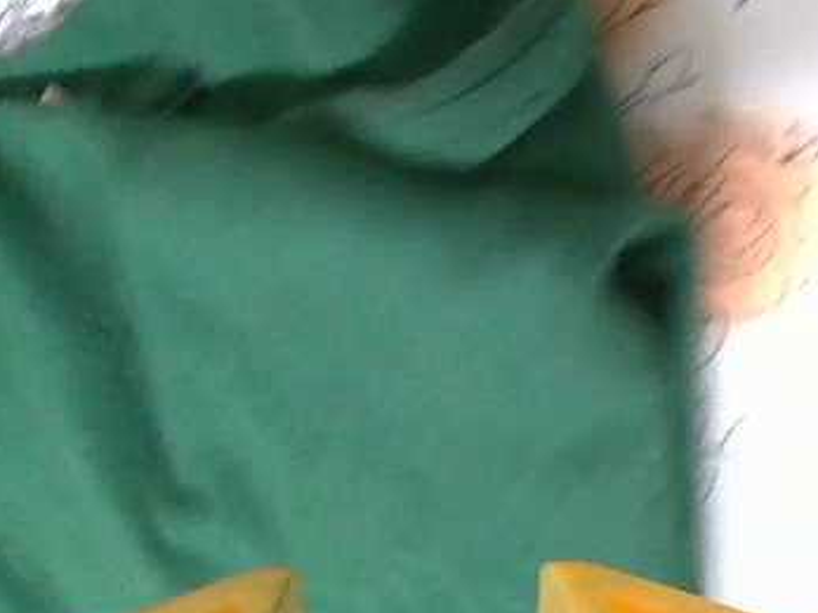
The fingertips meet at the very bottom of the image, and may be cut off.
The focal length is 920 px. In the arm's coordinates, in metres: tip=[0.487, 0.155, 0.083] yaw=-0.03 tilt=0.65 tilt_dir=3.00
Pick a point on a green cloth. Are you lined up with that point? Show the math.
Green cloth: pixel (321, 298)
Spot straight below the gripper: (603, 427)
Error right in the picture ~ -0.044 m
Error up in the picture ~ 0.010 m
Picture right, in the arm's axes = (cos(yaw), sin(yaw)) = (cos(-0.03), sin(-0.03)) = (1.000, -0.030)
Picture up, in the arm's axes = (-sin(yaw), cos(yaw)) = (0.030, 1.000)
Move = error right * picture right + error up * picture up = -0.044 * (1.000, -0.030) + 0.010 * (0.030, 1.000) = (-0.044, 0.011) m
Goal = tip + move = (0.487, 0.155) + (-0.044, 0.011) = (0.443, 0.166) m
Distance to move = sqrt((-0.044)**2 + 0.011**2) = 0.045 m
Lined up (within 0.02 m)? 0.045 >= 0.02, so no
